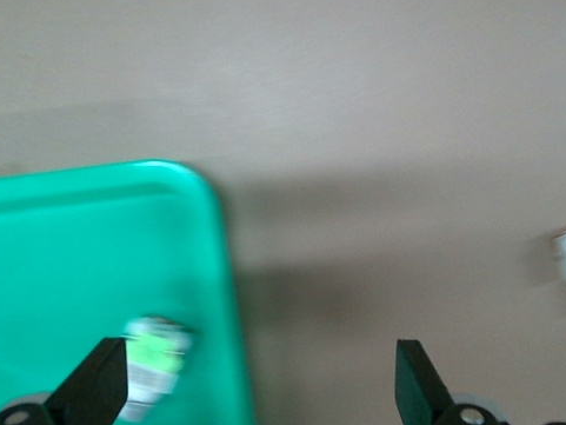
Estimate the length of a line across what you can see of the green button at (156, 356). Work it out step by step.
Real span ≈ 5.9 cm
Edge pixels: (154, 405), (159, 318)
Span in the image = √((159 - 154)² + (405 - 318)²) = 87 px
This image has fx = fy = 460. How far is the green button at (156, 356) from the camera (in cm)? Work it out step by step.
Distance from the camera = focal length · real span / span in the image = 460 · 5.9 / 87 = 31.2 cm
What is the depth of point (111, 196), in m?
0.310
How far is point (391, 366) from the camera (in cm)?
32.9
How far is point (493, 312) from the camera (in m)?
0.325
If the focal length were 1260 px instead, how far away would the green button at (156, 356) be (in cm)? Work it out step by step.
Distance from the camera = focal length · real span / span in the image = 1260 · 5.9 / 87 = 85.4 cm
